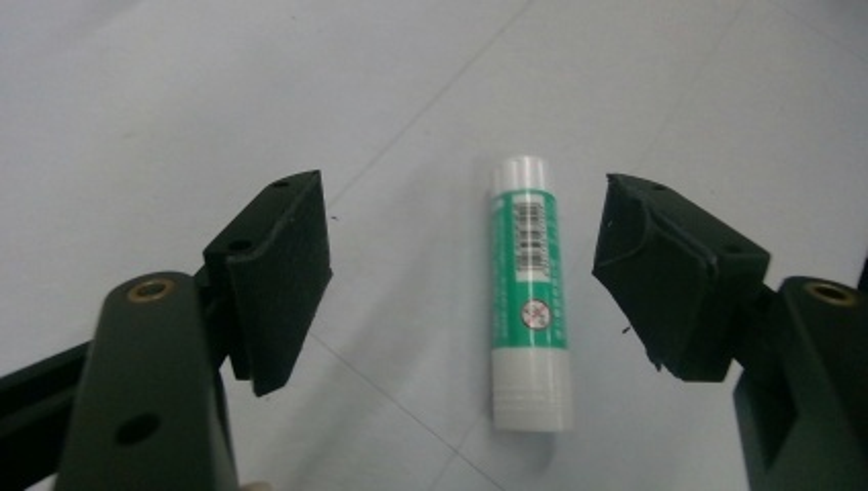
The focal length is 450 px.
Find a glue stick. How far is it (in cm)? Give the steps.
Pixel: (531, 383)
Edge pixels: (521, 156), (534, 430)
Size in the image = √((534 − 521)² + (430 − 156)²) = 274 px
Physical size ≈ 9.6 cm
Depth = focal length × physical size ÷ size in the image = 450 × 9.6 ÷ 274 = 15.8 cm
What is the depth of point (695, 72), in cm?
22.8
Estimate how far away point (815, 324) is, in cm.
6.6
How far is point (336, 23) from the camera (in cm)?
20.4
